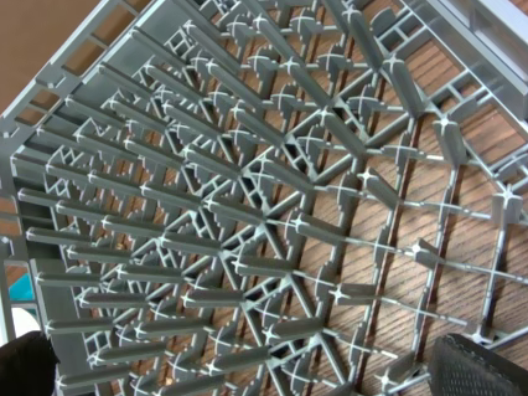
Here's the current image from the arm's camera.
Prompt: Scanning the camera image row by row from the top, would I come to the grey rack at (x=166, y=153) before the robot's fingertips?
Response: yes

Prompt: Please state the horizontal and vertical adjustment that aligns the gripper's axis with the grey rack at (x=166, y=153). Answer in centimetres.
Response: left: 8.1 centimeters / down: 5.4 centimeters

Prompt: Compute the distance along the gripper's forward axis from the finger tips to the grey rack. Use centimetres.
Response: approximately 33.6 centimeters

